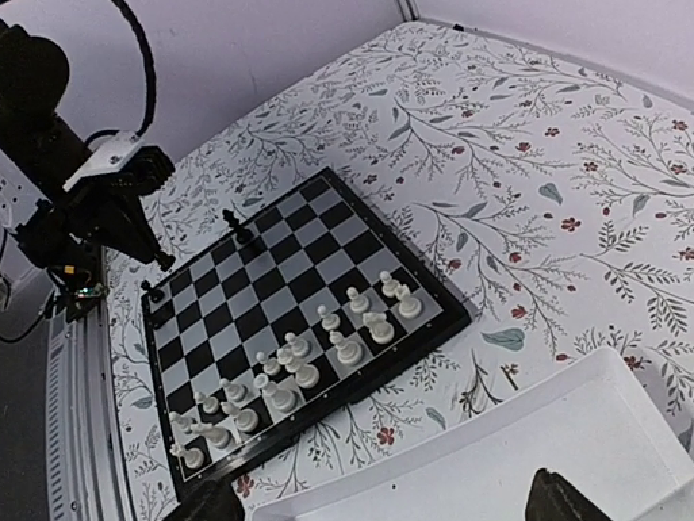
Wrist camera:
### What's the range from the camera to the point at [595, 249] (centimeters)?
34.2cm

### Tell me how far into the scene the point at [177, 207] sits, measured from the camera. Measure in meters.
0.679m

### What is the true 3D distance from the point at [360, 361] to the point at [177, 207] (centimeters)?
45.6cm

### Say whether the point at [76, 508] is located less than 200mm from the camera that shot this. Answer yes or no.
No

